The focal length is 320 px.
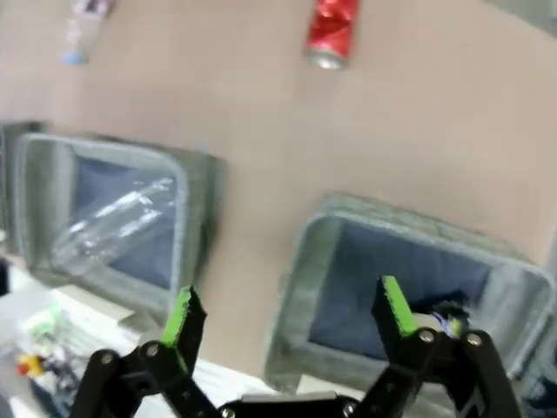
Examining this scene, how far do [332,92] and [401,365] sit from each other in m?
0.28

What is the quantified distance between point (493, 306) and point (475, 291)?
31mm

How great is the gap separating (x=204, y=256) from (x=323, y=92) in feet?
0.75

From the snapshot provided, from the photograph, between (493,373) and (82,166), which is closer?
(493,373)

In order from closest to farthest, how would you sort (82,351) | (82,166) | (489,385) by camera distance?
(489,385) < (82,166) < (82,351)

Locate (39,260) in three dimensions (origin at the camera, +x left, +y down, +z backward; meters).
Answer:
(0.343, 0.062, -0.374)

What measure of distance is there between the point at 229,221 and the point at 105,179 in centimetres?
18.5

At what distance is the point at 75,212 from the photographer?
1.298ft

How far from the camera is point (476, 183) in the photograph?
259mm

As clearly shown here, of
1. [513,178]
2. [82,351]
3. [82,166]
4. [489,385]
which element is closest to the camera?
[489,385]

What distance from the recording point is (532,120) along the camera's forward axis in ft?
0.74

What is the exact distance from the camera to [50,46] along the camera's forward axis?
0.41m

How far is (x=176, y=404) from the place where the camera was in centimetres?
7.0

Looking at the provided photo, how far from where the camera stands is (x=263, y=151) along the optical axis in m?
0.34

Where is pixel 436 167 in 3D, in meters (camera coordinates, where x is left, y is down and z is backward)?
(-0.155, -0.049, -0.273)

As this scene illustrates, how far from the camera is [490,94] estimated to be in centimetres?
24.1

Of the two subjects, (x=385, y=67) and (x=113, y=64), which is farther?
(x=113, y=64)

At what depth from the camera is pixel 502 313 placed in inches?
10.73

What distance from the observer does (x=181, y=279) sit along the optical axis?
29.6 centimetres

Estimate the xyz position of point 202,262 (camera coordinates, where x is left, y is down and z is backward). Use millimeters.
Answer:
(85, 53, -371)

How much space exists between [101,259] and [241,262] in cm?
20.8

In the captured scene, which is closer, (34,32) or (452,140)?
(452,140)

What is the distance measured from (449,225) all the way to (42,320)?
79.7 centimetres
